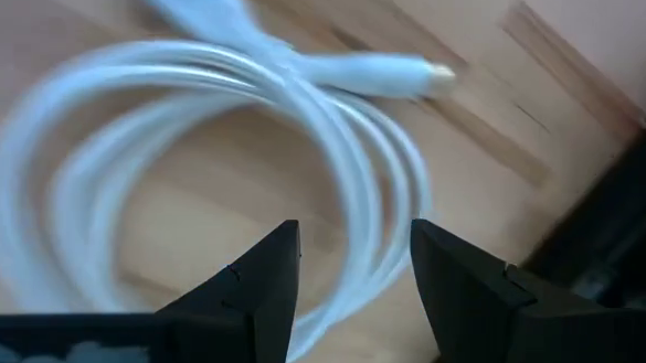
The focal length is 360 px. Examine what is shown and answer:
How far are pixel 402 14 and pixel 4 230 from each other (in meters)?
0.170

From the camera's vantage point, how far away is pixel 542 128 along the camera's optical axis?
0.155 metres

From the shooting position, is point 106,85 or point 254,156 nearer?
point 106,85

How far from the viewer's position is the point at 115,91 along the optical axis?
125 millimetres

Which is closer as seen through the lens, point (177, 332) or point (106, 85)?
point (177, 332)

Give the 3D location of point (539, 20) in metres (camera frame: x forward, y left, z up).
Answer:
(0.135, -0.083, 0.062)

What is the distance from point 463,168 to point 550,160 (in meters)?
0.043

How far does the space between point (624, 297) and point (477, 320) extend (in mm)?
157

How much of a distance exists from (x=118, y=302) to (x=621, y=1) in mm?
241

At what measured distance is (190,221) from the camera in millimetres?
154

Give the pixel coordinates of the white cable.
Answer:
(222, 147)

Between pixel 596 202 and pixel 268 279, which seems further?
pixel 596 202

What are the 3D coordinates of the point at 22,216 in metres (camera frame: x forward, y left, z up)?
(0.140, 0.116, -0.014)

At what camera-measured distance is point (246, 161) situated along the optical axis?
0.145 metres

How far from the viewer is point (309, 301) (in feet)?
0.591

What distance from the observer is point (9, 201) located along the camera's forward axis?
135 mm

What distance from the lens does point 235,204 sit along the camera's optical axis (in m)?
0.153

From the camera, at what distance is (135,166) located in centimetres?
13.8
